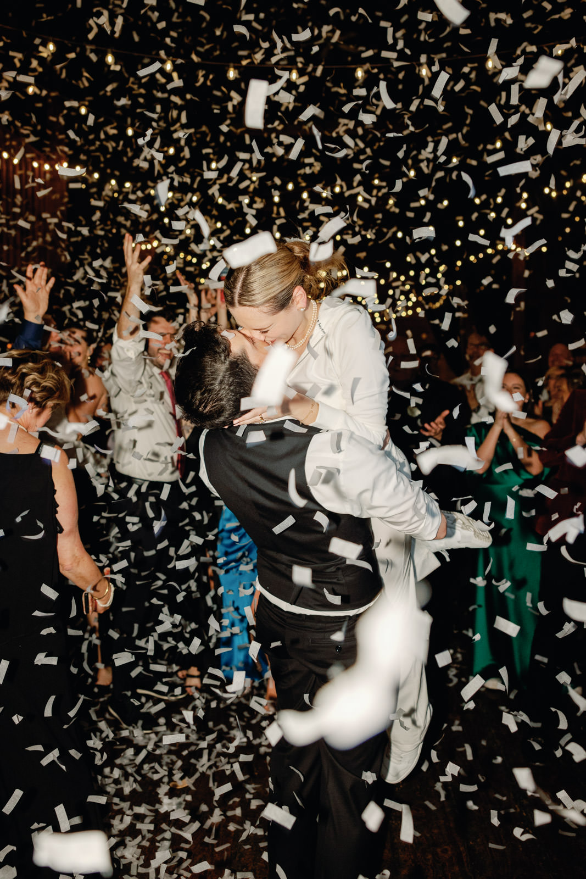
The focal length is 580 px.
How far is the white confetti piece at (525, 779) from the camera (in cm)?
265.4
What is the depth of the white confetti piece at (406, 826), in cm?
236.9
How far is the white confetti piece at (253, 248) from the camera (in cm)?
202.0
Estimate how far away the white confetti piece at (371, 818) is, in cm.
176.0
